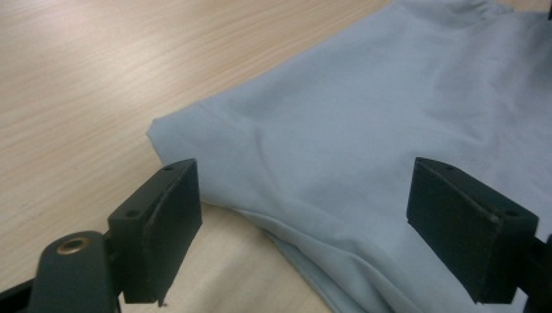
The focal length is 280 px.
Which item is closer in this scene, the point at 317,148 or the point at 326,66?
the point at 317,148

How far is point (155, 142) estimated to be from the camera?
14.3 cm

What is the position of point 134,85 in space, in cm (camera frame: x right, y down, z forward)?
(-10.6, -5.3, 21.1)

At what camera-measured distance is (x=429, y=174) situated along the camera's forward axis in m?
0.086

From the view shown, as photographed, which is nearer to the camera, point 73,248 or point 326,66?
point 73,248

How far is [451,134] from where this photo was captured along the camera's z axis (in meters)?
0.205

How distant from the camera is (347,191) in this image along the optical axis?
0.558 feet

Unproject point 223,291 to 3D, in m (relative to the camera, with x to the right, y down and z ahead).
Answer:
(-0.025, 0.064, 0.135)

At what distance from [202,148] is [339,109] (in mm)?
111

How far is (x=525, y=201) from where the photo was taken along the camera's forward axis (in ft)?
0.584

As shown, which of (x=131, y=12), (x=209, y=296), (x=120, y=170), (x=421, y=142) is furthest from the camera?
(x=131, y=12)

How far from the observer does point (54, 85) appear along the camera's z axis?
0.669 ft

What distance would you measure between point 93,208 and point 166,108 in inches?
3.22

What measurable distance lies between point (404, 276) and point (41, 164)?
8.16 inches

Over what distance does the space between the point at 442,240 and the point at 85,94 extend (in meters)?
0.230

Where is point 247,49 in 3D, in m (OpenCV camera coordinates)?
(-0.025, -0.095, 0.251)

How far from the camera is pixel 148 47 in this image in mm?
240

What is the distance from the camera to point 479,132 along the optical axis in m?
0.204

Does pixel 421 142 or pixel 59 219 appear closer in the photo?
pixel 59 219

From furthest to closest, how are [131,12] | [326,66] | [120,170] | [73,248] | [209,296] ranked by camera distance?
[131,12] > [326,66] > [120,170] > [209,296] > [73,248]

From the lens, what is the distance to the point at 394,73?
0.247 m

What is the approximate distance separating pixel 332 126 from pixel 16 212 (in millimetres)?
191

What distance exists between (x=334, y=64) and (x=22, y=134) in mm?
228
